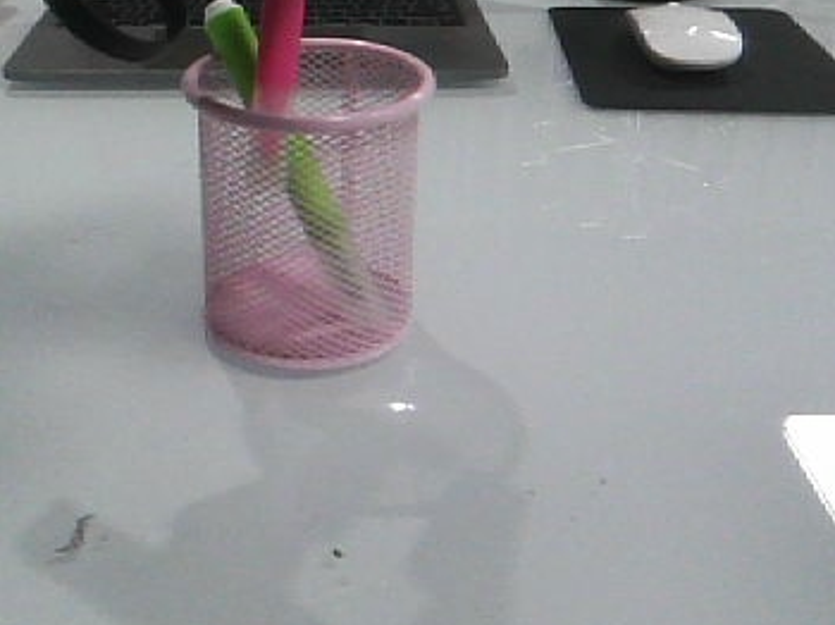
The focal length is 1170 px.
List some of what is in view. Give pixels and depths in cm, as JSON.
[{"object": "white computer mouse", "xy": [685, 36], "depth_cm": 70.5}]
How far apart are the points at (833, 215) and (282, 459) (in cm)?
30.7
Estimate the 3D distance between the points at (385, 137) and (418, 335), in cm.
9.3
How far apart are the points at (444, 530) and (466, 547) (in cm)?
1.0
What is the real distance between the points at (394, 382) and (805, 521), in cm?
14.0
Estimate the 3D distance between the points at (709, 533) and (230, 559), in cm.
14.2
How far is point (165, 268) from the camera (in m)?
0.504
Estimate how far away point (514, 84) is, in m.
0.704
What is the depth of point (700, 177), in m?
0.588
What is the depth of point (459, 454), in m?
0.383
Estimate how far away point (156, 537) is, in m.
0.347
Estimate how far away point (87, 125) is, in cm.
65.6
